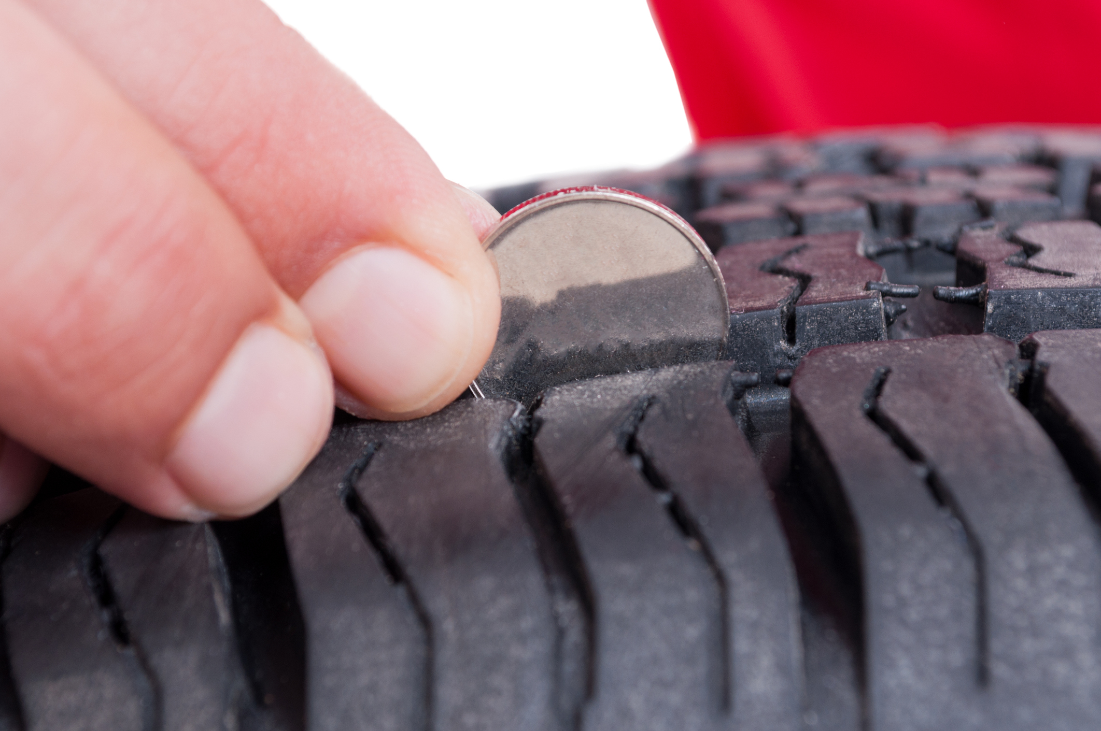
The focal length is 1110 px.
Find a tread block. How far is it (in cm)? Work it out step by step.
Position in the image: (800, 297)
Opposite edges: (731, 313), (883, 277)
Apparent size = √((883 - 731)² + (313 - 277)²) = 156 px
True size ≈ 1.7 cm
Depth = focal length · true size / apparent size = 1110 · 1.7 / 156 = 12.1 cm
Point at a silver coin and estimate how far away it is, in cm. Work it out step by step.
Position in the image: (599, 291)
Opposite edges: (502, 311), (718, 269)
Apparent size = √((718 - 502)² + (311 - 269)²) = 220 px
True size ≈ 2.2 cm
Depth = focal length · true size / apparent size = 1110 · 2.2 / 220 = 11.1 cm
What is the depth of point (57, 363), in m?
0.083
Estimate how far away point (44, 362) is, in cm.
8.3
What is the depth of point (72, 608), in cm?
8.9
